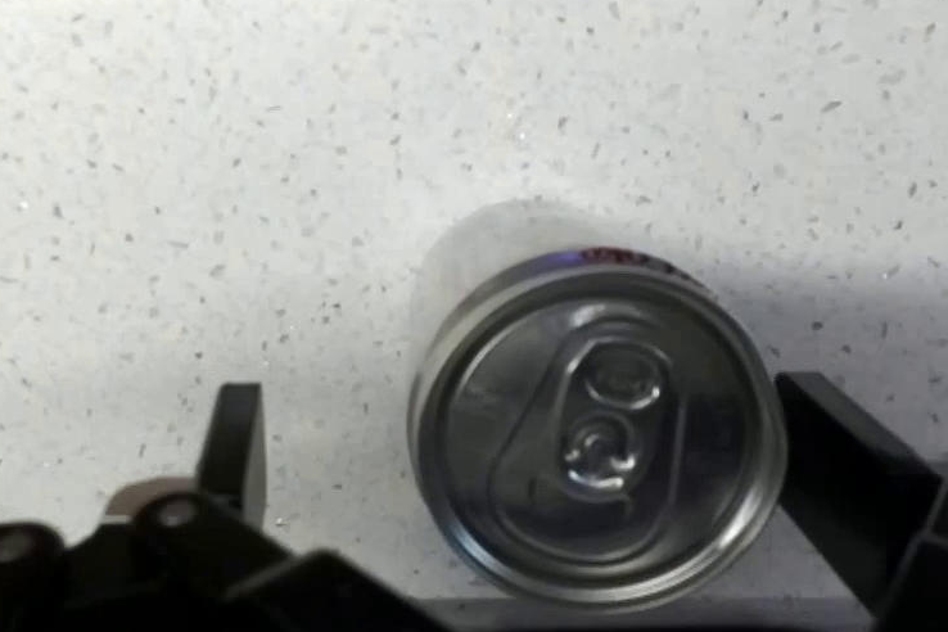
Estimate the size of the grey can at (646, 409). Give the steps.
True span ≈ 5.5 cm
Edge pixels: (410, 399), (781, 415)
Apparent span = sqrt((781 - 410)^2 + (415 - 399)^2) = 371 px
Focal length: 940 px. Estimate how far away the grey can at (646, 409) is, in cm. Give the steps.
Distance from the camera = focal length * true span / apparent span = 940 * 5.5 / 371 = 13.9 cm
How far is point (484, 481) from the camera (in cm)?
14.5
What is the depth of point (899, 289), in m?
0.230
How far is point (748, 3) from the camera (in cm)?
22.0
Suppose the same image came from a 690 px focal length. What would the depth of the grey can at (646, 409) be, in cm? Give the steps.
Distance from the camera = focal length * true span / apparent span = 690 * 5.5 / 371 = 10.2 cm
